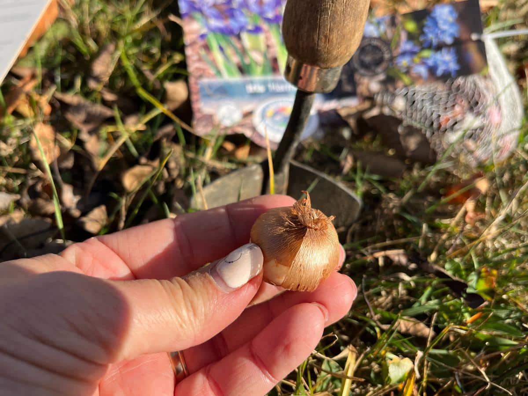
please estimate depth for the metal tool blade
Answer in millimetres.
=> Depth: 311 mm.
